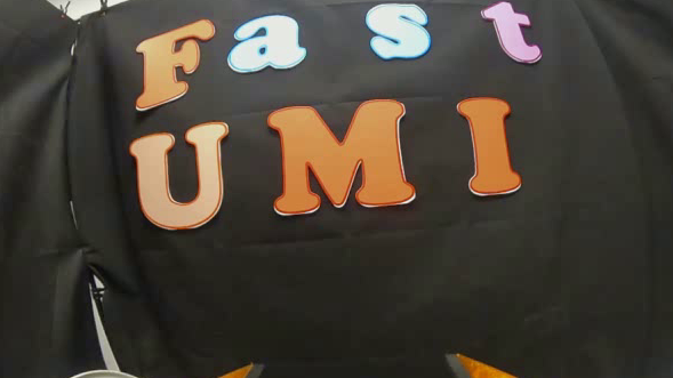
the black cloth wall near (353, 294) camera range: 38.5 in.
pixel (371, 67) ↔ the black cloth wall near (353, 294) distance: 29.4 in.
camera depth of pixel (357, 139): 40.0 in.
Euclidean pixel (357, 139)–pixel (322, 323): 23.3 in.
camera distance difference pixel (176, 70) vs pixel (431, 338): 5.7 in.
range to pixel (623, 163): 38.2 in.
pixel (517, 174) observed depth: 39.2 in.
